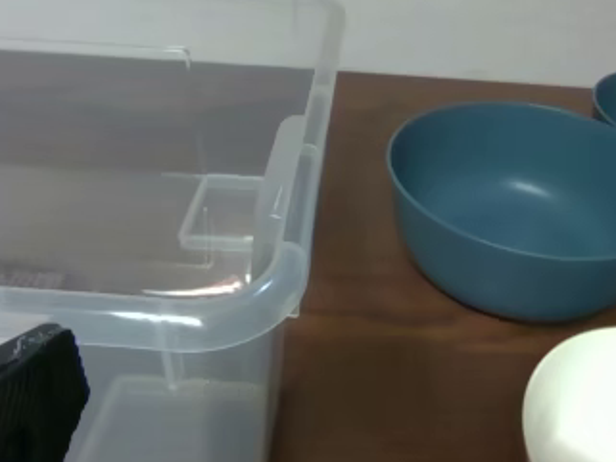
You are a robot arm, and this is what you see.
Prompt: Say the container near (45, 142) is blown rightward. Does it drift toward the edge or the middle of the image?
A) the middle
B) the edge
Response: A)

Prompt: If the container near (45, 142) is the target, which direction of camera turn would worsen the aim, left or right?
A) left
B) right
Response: B)

